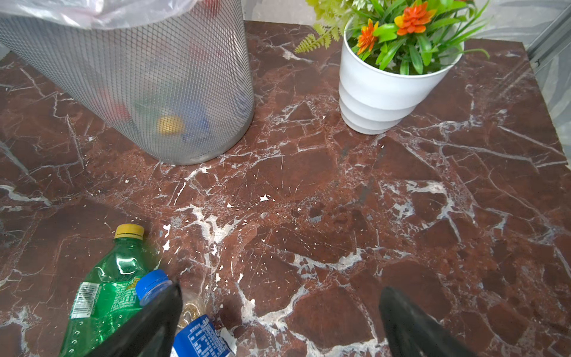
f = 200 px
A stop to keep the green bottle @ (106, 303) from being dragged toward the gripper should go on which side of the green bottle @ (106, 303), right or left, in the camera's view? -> right
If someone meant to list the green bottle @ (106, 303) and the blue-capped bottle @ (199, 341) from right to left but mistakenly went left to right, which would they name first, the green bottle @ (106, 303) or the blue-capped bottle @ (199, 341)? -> the green bottle
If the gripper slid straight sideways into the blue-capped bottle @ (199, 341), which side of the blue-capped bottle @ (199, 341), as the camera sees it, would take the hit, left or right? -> right
